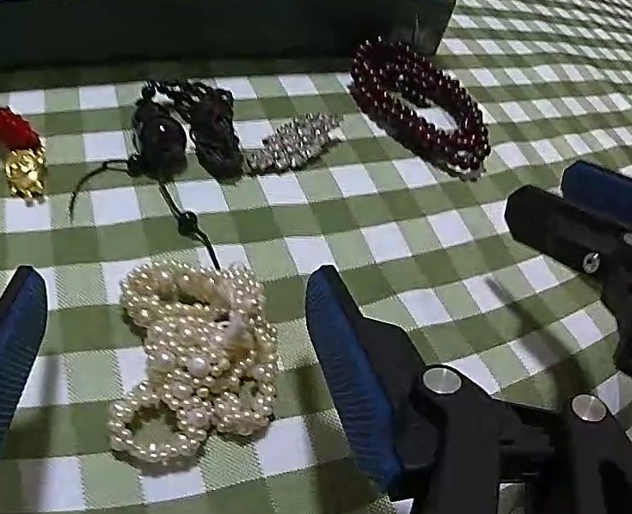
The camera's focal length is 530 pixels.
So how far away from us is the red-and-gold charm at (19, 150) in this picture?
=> roughly 15.3 cm
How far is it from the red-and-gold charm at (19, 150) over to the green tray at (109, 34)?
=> roughly 6.4 cm
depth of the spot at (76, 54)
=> roughly 18.5 cm
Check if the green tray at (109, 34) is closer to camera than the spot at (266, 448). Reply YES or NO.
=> NO
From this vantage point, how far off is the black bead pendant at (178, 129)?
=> roughly 17.0 cm
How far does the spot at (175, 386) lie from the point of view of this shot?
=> roughly 12.0 cm
